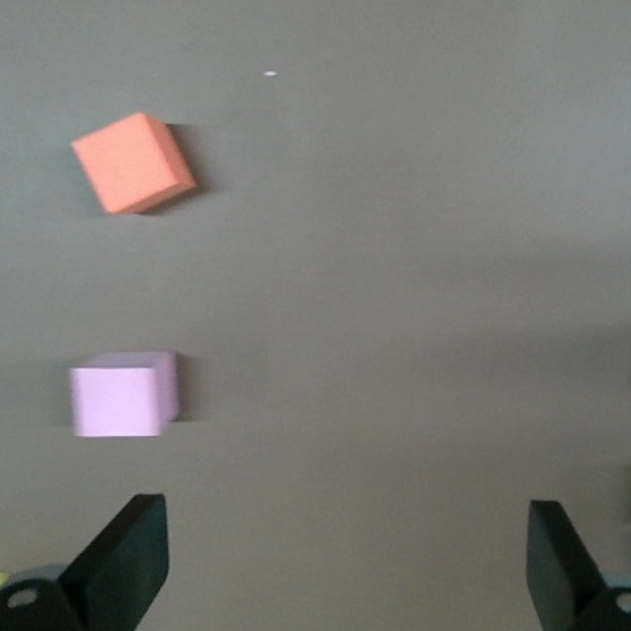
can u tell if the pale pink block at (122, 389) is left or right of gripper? left
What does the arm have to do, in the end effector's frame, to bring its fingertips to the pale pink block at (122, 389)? left: 8.2 inches; down: 1.6 inches; forward: 13.3 inches
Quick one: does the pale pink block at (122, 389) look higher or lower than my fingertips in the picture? higher
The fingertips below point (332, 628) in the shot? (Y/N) N
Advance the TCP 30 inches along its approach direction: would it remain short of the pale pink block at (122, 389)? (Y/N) N
